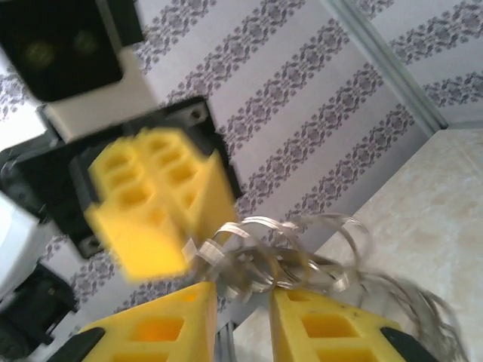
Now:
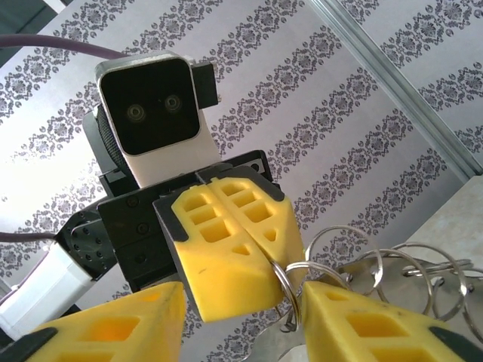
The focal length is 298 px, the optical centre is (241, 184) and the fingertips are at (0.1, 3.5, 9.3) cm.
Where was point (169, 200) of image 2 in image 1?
[92, 155]
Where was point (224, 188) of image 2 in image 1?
[152, 141]
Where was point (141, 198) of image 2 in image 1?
[67, 151]
